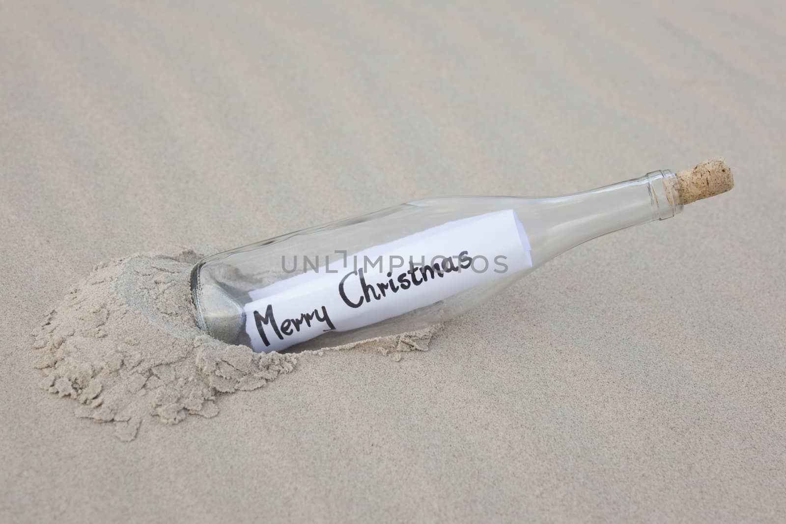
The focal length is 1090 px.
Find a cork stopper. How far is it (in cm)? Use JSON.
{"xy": [704, 180], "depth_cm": 60.3}
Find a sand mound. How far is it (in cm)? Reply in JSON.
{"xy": [153, 347], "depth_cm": 58.9}
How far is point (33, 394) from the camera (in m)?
0.586
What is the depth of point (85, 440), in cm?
56.4
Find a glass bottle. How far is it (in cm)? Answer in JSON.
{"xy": [411, 241], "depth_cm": 61.3}
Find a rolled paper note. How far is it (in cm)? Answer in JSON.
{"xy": [387, 280], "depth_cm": 60.8}
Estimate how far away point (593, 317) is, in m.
0.678
